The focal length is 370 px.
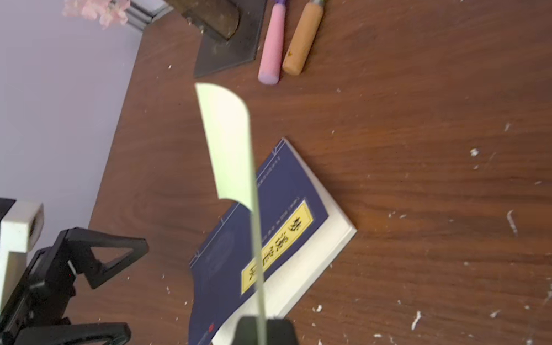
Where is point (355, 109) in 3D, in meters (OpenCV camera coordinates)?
(0.077, -0.060, 0.371)

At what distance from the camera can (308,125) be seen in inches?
15.84

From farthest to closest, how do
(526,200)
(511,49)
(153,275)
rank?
1. (153,275)
2. (511,49)
3. (526,200)

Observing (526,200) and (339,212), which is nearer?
(526,200)

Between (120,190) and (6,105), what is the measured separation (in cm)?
25.1

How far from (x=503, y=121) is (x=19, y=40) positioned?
2.452ft

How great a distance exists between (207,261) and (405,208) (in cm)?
23.5

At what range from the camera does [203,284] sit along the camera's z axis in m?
0.437

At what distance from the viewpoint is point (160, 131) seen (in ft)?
1.992

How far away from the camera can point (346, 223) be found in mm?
341

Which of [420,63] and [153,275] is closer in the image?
[420,63]

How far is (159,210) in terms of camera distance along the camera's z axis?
1.781ft

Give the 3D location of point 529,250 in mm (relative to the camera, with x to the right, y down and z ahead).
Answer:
(160, 44, 262)

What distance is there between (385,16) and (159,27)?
52.8 centimetres

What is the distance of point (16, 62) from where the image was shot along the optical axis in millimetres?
620

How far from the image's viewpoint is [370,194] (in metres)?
0.339

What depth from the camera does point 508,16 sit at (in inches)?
11.89

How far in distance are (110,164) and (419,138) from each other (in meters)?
0.578

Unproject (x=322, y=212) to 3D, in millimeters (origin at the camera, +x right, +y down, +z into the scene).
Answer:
(41, 32, 358)

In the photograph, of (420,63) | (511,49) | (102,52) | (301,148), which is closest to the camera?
(511,49)

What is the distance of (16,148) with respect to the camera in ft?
2.063

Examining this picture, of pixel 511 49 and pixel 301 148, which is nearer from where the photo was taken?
pixel 511 49
